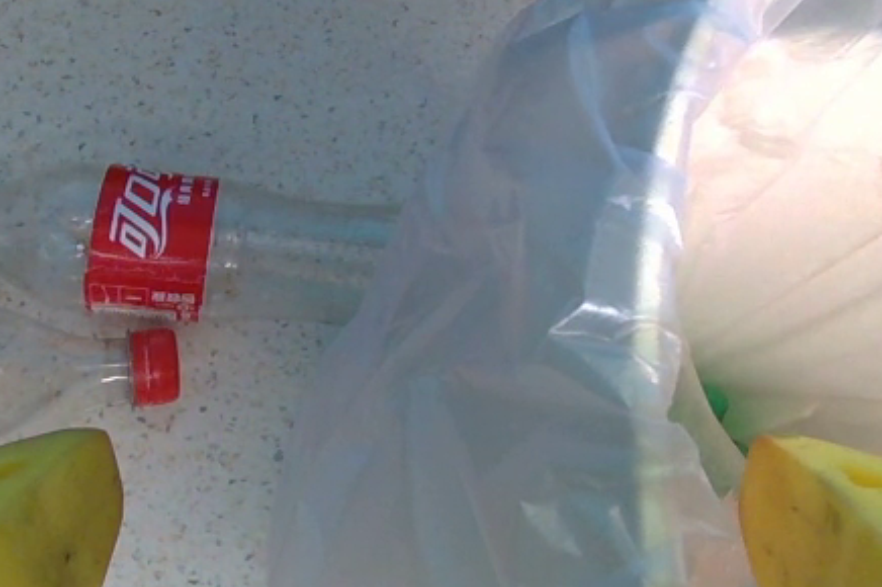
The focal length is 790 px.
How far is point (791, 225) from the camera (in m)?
0.271
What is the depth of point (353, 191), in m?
0.411
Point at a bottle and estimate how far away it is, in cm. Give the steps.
Pixel: (130, 239)
Endpoints: (124, 310), (140, 169)
Apparent size = √((140 - 124)² + (310 - 169)²) = 142 px
Actual size ≈ 5.7 cm
Distance = focal length × actual size / apparent size = 790 × 5.7 / 142 = 31.7 cm
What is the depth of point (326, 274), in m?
0.351
